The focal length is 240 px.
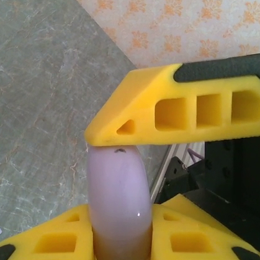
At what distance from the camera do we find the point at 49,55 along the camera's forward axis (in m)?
0.466

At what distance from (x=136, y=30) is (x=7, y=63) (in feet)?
1.287

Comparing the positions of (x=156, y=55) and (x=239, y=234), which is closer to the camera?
(x=239, y=234)

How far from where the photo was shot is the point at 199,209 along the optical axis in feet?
0.415

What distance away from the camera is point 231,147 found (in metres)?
0.127

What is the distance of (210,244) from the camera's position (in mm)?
64

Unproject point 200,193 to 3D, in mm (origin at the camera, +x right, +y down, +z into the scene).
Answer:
(41, 37, 146)

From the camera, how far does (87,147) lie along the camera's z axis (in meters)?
0.420

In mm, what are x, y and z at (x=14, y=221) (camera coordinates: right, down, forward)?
(-141, 111, 289)

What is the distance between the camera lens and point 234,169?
0.422ft

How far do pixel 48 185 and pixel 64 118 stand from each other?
127 millimetres

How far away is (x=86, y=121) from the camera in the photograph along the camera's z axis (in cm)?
44.8

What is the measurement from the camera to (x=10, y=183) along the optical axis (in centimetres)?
30.7

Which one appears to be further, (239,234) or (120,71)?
(120,71)

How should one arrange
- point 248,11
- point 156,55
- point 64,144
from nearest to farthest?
point 64,144, point 248,11, point 156,55

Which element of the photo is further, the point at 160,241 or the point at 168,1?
the point at 168,1

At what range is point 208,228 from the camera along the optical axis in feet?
0.232

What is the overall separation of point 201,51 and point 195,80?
0.618m

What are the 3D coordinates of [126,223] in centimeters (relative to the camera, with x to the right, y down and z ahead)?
(-0.1, 2.6, 6.9)

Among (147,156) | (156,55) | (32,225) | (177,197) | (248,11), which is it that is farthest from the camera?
(156,55)

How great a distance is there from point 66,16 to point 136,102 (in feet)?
1.875
